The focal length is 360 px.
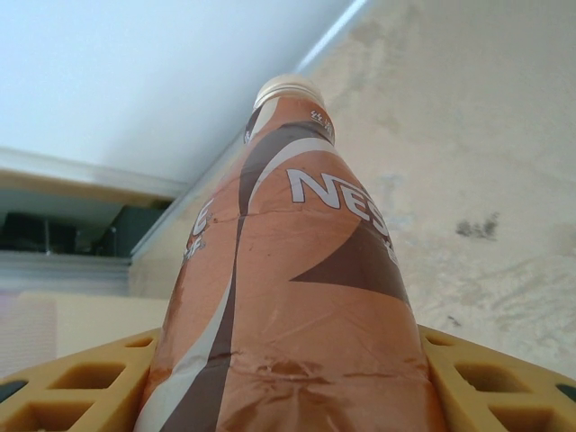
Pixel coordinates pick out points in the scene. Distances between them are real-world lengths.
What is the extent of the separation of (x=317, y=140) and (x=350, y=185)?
2.4 cm

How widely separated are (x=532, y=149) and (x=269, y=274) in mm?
260

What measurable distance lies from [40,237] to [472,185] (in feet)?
13.007

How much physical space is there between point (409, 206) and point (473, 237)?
2.45 inches

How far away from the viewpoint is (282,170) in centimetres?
8.9

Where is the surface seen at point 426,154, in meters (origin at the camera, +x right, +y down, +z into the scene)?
(0.124, -0.052, 0.312)

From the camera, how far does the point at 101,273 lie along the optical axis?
88.1cm

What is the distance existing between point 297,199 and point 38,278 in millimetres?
922

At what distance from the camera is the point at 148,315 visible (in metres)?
0.556

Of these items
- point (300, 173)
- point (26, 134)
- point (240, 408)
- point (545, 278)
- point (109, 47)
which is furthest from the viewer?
point (26, 134)

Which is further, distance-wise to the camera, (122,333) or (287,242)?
(122,333)

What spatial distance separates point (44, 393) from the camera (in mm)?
60

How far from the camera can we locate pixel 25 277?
2.560ft

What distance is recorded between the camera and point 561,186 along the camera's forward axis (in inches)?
9.19

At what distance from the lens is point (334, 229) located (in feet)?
0.249

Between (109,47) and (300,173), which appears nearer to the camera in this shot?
(300,173)

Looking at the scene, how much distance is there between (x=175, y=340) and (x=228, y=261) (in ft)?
0.059

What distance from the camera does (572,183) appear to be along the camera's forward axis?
229 millimetres

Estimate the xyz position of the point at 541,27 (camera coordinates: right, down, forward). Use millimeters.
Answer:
(185, -135, 255)

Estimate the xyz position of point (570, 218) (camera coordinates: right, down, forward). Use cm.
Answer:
(18.4, 0.3, 22.8)

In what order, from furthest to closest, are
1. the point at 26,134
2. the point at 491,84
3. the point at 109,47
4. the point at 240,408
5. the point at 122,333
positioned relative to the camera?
the point at 26,134
the point at 122,333
the point at 109,47
the point at 491,84
the point at 240,408

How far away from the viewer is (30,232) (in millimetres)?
3297

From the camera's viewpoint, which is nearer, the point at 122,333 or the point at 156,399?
the point at 156,399
